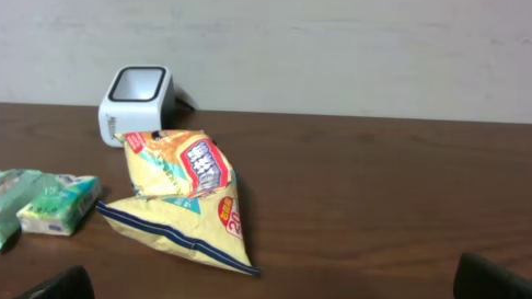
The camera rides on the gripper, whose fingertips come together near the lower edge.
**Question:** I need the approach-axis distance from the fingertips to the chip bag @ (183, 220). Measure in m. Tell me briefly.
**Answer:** 0.160 metres forward.

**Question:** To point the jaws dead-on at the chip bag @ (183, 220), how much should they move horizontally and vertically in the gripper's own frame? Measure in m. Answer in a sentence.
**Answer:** It's 0.065 metres to the left and 0.084 metres down in the gripper's frame.

